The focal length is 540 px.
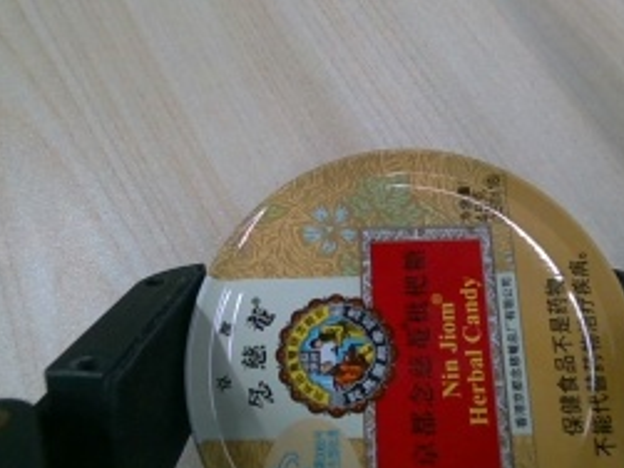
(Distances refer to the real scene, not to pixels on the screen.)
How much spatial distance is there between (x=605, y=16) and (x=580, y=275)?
0.281 feet

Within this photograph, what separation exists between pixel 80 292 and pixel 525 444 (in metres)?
0.09

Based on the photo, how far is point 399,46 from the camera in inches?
5.05

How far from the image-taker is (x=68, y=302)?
4.49 inches

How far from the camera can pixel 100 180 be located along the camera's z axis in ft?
0.40

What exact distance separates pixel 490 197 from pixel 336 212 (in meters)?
0.02

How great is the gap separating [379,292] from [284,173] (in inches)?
2.04

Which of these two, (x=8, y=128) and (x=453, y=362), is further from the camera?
(x=8, y=128)

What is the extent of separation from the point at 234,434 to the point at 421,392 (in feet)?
0.08

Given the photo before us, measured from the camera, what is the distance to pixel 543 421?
74 mm

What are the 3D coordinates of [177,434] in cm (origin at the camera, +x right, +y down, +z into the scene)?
(-1.9, 2.9, 7.8)

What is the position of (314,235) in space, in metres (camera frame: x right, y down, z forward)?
(0.000, 0.000, 0.077)

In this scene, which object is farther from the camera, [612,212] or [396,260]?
[612,212]

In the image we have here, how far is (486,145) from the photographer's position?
117 millimetres

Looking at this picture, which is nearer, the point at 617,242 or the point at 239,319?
the point at 239,319

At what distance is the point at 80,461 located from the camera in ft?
0.20

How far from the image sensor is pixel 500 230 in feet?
0.25

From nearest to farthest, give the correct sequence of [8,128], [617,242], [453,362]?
[453,362], [617,242], [8,128]

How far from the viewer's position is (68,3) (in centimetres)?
14.1

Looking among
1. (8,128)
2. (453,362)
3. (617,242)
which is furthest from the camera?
(8,128)

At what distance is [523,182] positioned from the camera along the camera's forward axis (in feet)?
0.26

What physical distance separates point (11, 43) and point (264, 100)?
0.07 m

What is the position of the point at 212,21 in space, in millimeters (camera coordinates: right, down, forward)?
(-24, -52, 135)
